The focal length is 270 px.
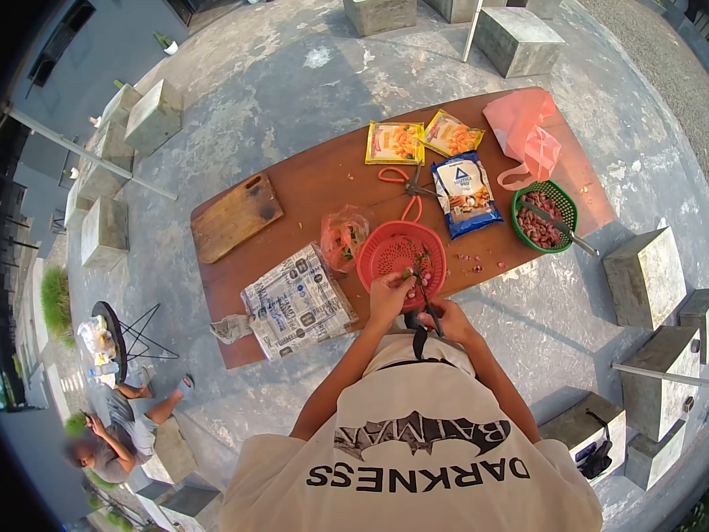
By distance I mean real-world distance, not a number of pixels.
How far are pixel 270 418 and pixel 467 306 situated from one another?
147.8cm

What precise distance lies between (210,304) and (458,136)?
1015mm

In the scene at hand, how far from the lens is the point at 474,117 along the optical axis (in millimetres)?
752

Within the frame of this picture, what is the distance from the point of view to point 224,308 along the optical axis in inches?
33.55

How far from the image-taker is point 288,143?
1.671 m

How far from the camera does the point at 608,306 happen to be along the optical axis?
1.215 metres

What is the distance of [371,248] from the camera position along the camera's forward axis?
2.519 feet

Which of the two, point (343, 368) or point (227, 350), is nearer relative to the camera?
point (343, 368)

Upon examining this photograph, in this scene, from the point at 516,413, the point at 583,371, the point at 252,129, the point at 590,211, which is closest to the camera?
the point at 516,413

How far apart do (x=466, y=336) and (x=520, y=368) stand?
1.214m

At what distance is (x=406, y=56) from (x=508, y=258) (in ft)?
6.082

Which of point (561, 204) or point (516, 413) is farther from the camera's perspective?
point (561, 204)

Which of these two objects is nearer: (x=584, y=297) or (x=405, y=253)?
(x=405, y=253)

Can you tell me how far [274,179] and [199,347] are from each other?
150.7cm

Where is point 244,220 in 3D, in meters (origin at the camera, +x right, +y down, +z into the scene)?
(-0.368, -0.147, 0.844)

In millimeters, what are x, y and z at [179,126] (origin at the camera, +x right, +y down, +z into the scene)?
(-1726, -1294, 1945)

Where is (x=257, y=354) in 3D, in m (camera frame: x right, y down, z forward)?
(-0.320, 0.285, 0.816)

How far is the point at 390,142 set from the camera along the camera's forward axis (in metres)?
0.787

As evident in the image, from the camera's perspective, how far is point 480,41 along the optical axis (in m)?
1.463

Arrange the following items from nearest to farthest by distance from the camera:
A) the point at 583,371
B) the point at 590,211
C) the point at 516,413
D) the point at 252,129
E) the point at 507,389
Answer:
the point at 516,413 < the point at 507,389 < the point at 590,211 < the point at 583,371 < the point at 252,129

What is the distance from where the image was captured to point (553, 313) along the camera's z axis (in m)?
1.311

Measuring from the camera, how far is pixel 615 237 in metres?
1.239

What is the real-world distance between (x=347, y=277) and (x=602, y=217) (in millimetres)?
908
